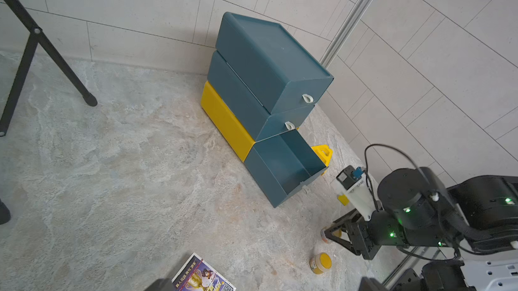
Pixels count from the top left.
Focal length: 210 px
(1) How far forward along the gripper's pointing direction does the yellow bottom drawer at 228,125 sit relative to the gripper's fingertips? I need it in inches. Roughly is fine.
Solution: 16 in
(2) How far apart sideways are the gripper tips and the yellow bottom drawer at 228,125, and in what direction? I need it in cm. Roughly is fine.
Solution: left: 10 cm
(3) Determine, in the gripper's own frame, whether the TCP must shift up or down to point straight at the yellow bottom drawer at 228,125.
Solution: down
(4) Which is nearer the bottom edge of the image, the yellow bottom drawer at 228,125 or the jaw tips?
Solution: the jaw tips
